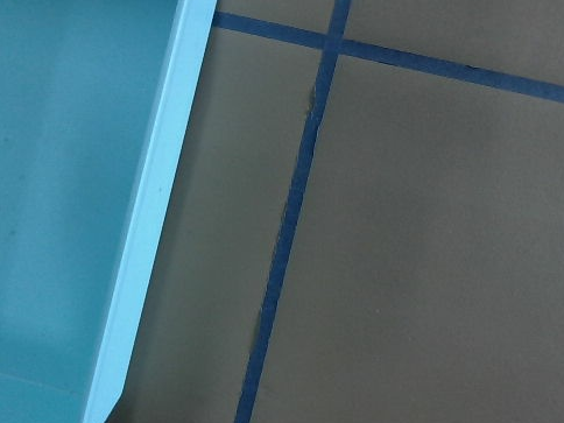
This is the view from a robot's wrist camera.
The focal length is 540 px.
Quick one: depth of the point at [169, 150]?
Answer:
Roughly 30.5 cm
Estimate the distance between the camera and the point at [223, 60].
Answer:
Roughly 35.2 cm
Estimate the camera's range to the point at [545, 173].
Answer:
Roughly 35.0 cm
Find the distance between the point at [317, 114] and the camera.
Answer:
Roughly 35.2 cm
Estimate the camera's range to the point at [444, 279].
Answer:
Roughly 35.0 cm
